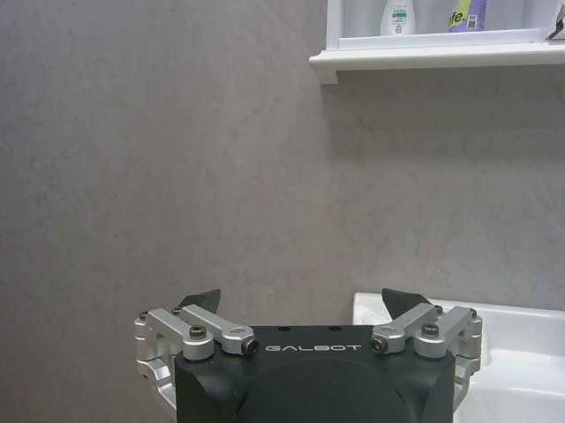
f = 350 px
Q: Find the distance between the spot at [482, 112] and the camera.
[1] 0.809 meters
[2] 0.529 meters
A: 2
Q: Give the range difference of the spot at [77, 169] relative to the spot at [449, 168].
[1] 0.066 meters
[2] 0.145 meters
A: 2
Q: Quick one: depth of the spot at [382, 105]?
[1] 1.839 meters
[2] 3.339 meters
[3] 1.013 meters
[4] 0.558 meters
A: 4
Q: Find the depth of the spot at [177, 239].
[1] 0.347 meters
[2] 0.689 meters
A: 2
